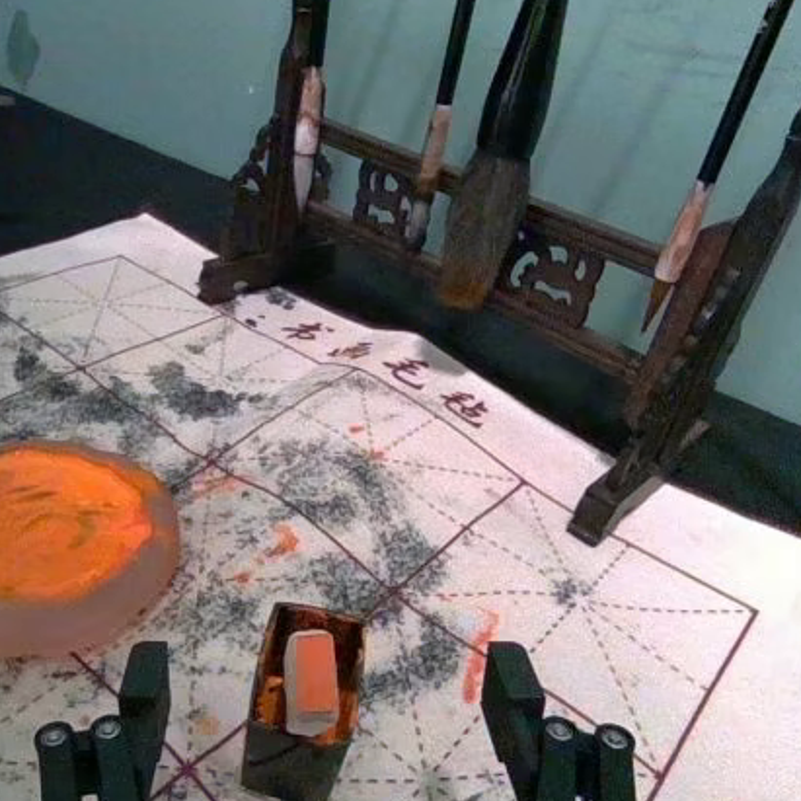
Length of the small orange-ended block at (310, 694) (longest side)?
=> About 2.5 cm.
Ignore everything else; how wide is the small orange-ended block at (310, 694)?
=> About 1.2 cm.
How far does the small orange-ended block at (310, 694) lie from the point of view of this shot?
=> About 18.1 cm.
